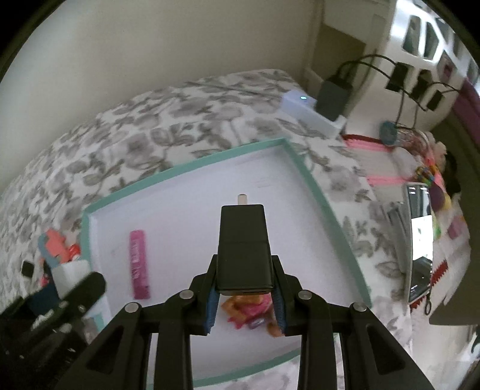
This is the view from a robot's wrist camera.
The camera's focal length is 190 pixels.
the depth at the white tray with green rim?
Along the camera's viewing axis, the white tray with green rim is 20.9 cm out.

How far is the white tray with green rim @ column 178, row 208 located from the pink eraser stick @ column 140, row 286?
Measured in 3D, the distance from the white tray with green rim @ column 178, row 208 to the pink eraser stick @ column 140, row 286 is 10.1 cm.

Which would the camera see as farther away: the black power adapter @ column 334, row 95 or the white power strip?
Of the black power adapter @ column 334, row 95 and the white power strip, the one farther from the camera is the white power strip.

